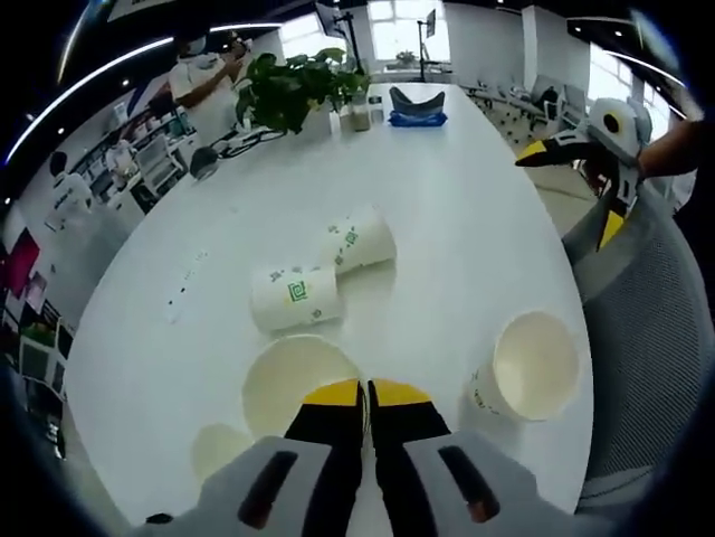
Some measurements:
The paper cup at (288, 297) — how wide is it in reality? Approximately 2.1 in.
